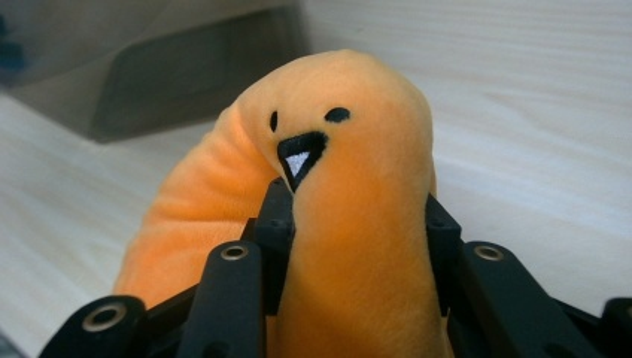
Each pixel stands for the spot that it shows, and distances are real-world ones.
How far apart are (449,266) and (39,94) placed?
1.305ft

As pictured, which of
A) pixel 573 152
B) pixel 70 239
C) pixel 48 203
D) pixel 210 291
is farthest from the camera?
pixel 48 203

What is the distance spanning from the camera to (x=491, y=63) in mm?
217

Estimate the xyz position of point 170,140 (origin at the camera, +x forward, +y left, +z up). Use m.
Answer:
(0.246, 0.110, 0.029)

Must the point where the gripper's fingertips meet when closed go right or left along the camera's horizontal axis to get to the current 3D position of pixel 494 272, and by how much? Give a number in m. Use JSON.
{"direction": "right", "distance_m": 0.027}

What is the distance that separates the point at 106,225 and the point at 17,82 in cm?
23.6

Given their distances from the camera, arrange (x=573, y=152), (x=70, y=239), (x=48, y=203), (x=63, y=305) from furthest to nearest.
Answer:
(x=48, y=203) → (x=70, y=239) → (x=63, y=305) → (x=573, y=152)

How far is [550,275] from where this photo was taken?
15.2cm

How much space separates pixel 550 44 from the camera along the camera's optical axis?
214 mm

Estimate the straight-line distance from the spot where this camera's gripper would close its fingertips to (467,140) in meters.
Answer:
0.119

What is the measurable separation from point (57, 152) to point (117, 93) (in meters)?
0.069

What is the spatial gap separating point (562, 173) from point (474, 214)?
0.052 m

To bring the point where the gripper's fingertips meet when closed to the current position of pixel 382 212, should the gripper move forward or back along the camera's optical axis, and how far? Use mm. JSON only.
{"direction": "back", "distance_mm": 40}

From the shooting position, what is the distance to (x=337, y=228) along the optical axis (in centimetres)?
7.2

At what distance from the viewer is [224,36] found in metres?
0.293

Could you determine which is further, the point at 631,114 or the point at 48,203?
the point at 48,203

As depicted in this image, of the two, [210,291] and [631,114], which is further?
[631,114]

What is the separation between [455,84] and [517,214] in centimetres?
9.5

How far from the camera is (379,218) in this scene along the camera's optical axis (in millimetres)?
72

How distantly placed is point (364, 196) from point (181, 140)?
0.680 ft

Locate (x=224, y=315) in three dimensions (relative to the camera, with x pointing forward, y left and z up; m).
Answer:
(0.054, 0.015, -0.023)

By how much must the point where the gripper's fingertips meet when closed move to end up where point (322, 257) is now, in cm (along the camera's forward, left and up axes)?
(-4.1, 0.7, -1.1)

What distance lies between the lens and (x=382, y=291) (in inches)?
2.70

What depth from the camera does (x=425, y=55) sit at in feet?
0.763

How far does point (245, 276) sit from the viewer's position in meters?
0.064

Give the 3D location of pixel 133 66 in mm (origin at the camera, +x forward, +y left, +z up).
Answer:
(302, 171, 105)

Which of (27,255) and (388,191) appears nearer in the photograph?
(388,191)
